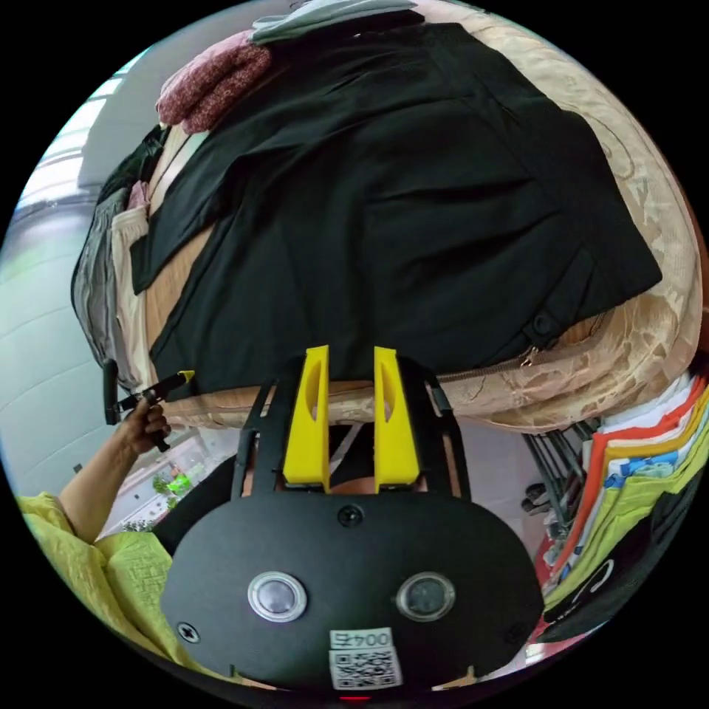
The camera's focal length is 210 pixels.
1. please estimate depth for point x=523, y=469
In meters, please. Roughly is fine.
Roughly 0.69 m from the viewpoint.
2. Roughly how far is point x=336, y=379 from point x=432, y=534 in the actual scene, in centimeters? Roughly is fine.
Somewhere around 18 cm.
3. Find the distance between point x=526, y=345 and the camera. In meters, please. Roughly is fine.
About 0.13 m.
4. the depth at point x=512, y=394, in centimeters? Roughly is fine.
18 cm, roughly.
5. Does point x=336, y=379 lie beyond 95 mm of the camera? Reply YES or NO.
YES.
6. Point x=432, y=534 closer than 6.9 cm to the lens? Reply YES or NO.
YES.
